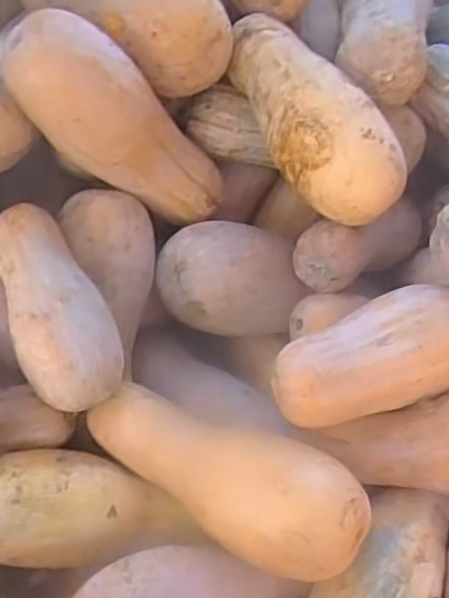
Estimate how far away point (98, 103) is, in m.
0.800
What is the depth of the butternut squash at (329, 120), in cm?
86.2
